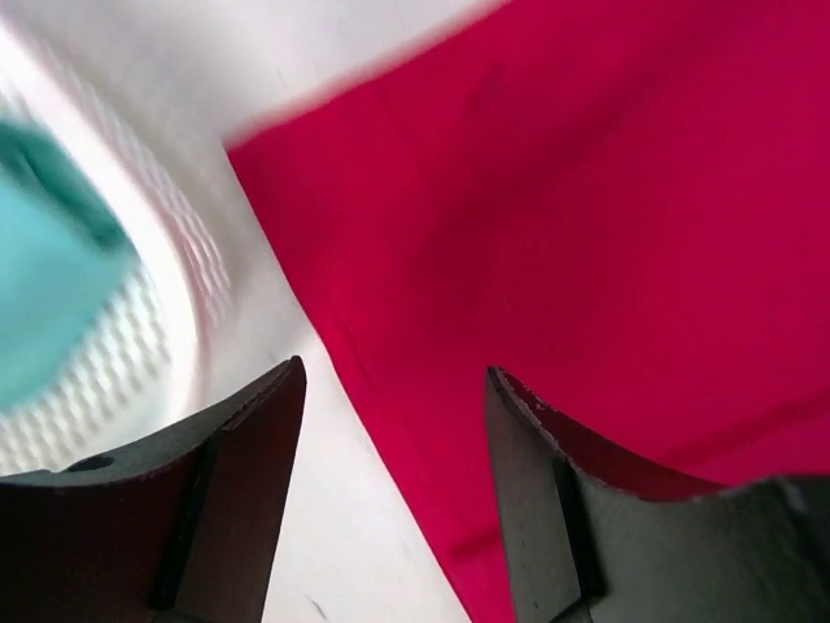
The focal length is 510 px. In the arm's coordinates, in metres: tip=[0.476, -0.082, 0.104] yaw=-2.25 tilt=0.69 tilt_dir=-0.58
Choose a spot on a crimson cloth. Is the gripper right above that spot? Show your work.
Crimson cloth: at (577, 197)
Where the gripper would land: (417, 316)
Gap right in the picture ≈ 0.068 m
Gap up in the picture ≈ 0.055 m
Picture right, in the arm's axes = (cos(yaw), sin(yaw)) = (cos(-2.25), sin(-2.25)) = (-0.628, -0.778)
Picture up, in the arm's axes = (-sin(yaw), cos(yaw)) = (0.778, -0.628)
Move = gap right × picture right + gap up × picture up = 0.068 × (-0.628, -0.778) + 0.055 × (0.778, -0.628) = (0.000, -0.087) m
New position = tip + move = (0.476, -0.082) + (0.000, -0.087) = (0.476, -0.169) m
Length of the move = √(0.000² + (-0.087)²) = 0.087 m
Lined up (within 0.02 m)? 0.087 ≥ 0.02, so no
